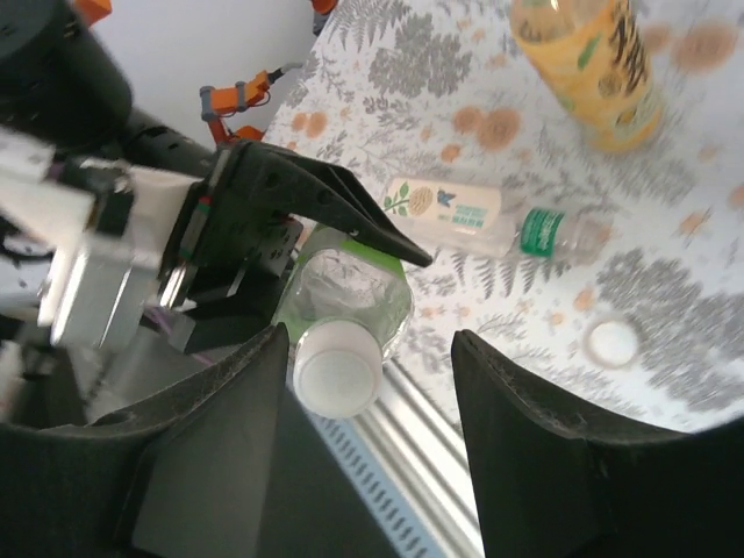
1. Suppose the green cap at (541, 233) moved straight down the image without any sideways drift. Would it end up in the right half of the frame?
yes
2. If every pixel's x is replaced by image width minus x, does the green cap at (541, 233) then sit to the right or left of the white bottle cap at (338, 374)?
left
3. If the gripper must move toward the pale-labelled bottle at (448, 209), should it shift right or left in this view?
right
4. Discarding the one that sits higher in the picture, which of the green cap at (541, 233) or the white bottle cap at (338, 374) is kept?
the white bottle cap
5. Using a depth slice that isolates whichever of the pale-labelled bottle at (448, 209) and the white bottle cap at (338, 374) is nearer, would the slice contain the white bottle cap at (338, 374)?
yes
